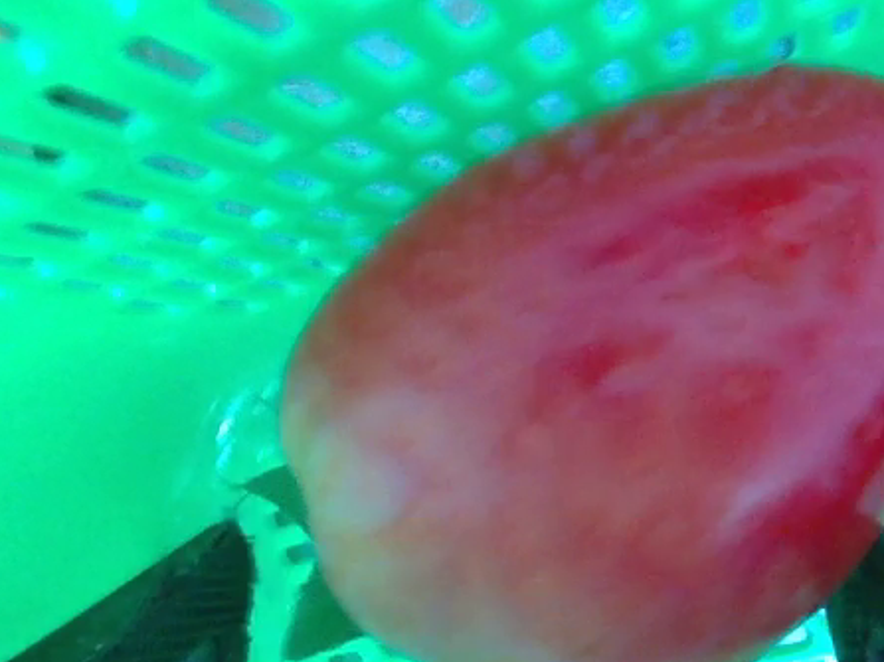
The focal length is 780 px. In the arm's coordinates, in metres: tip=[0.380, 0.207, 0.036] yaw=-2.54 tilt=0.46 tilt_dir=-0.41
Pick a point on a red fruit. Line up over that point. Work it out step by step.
Red fruit: at (635, 400)
Spot straight below the gripper: (540, 564)
Gap right in the image: about 0.014 m
Gap up in the image: about 0.026 m
Image right, in the arm's axes = (cos(yaw), sin(yaw)) = (cos(-2.54), sin(-2.54)) = (-0.824, -0.566)
Image up, in the arm's axes = (-sin(yaw), cos(yaw)) = (0.566, -0.824)
Move = gap right * image right + gap up * image up = 0.014 * (-0.824, -0.566) + 0.026 * (0.566, -0.824) = (0.003, -0.029) m
Target = tip + move = (0.380, 0.207) + (0.003, -0.029) = (0.383, 0.178) m
Length of the move = sqrt(0.003^2 + (-0.029)^2) = 0.029 m
Lined up already (within 0.02 m)? 0.029 >= 0.02, so no
